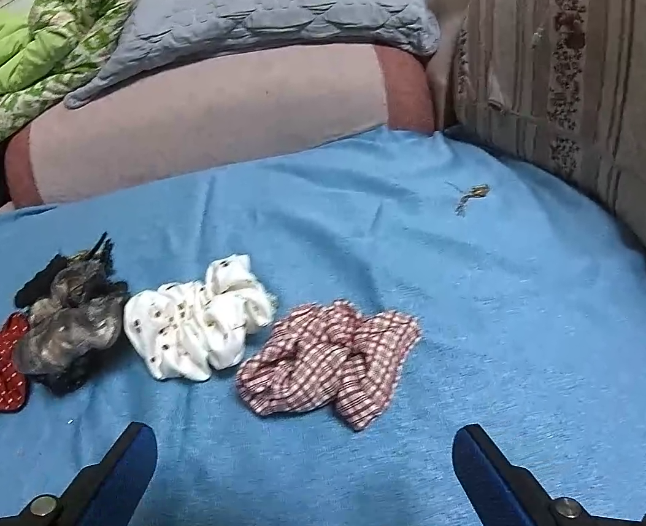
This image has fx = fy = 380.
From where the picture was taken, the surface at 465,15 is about 521 mm away.
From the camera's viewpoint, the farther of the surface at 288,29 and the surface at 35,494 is the surface at 288,29.
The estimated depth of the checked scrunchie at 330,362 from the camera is 183 mm.
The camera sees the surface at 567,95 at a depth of 364 mm.
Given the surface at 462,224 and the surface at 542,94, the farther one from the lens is the surface at 542,94.
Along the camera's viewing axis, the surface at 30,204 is 529 mm out.
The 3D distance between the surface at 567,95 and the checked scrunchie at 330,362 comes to 438 mm.
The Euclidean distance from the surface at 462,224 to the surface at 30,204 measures 686 mm.
